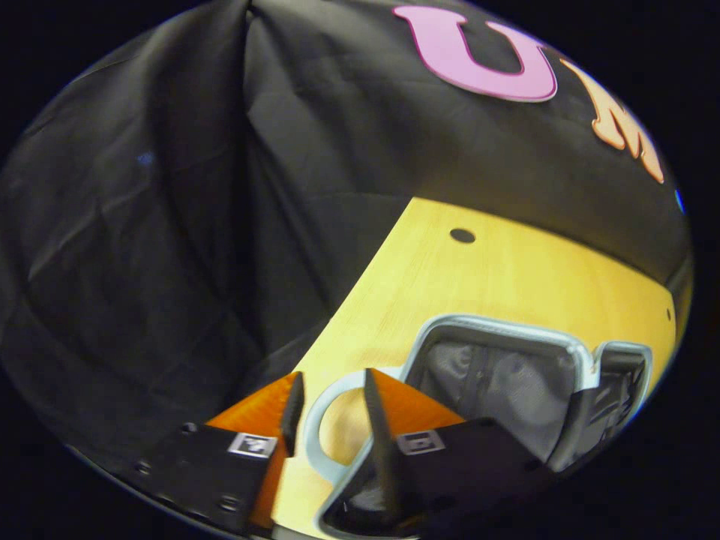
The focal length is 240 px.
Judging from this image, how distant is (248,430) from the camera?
0.063m

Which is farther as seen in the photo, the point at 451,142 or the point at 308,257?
the point at 308,257

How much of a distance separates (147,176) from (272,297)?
51.7cm

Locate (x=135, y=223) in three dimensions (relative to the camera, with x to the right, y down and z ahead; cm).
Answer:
(-44.8, -11.4, 31.7)

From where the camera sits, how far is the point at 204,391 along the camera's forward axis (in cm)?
52.6

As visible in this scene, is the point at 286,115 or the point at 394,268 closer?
the point at 394,268

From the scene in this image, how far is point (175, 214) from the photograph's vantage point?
0.403 meters

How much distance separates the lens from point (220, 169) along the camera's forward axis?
451 millimetres

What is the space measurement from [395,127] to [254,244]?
48.1cm

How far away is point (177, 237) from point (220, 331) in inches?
12.48

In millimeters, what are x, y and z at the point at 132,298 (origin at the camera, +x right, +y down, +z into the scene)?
(-483, 67, 337)

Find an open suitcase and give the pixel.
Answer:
[497, 375]

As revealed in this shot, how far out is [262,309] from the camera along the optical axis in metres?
0.684

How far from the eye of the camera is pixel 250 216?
0.561 meters

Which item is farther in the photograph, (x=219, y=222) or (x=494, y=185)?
(x=219, y=222)

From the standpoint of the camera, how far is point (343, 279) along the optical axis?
0.700 m

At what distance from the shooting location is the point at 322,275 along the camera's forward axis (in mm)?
683

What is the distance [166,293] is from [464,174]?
0.685 metres
